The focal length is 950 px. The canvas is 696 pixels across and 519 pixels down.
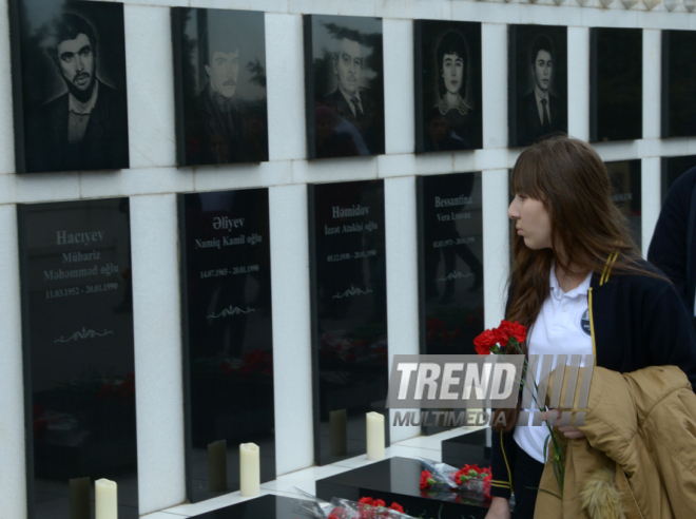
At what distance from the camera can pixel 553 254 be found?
2824 millimetres

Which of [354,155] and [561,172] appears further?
[354,155]

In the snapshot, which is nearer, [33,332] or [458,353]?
[33,332]

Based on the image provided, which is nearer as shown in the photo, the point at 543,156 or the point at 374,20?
the point at 543,156

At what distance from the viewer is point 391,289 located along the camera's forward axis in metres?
8.09

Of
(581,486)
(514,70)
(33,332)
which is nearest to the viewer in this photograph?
(581,486)

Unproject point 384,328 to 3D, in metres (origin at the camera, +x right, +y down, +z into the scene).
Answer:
(0.31, 0.58, 7.97)

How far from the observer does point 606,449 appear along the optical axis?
2.38m

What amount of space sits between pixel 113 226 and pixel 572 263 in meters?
4.03

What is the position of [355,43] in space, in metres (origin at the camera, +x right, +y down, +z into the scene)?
(0.06, -1.72, 7.58)

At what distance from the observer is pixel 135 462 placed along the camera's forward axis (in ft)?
20.8

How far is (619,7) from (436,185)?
364cm

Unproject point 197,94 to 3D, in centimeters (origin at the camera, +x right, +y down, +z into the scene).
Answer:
(-104, -114, 656)

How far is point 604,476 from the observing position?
2402mm

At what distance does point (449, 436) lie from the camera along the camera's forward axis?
27.3 ft

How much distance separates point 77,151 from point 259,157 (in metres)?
1.50

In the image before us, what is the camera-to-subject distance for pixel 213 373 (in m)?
6.75

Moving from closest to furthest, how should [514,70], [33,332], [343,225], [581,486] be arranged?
[581,486], [33,332], [343,225], [514,70]

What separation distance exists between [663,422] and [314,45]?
17.8 feet

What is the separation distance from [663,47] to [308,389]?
20.3ft

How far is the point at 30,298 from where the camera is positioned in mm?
5672

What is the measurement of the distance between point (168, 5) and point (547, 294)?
4497 mm

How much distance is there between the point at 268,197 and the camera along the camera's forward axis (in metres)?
7.08
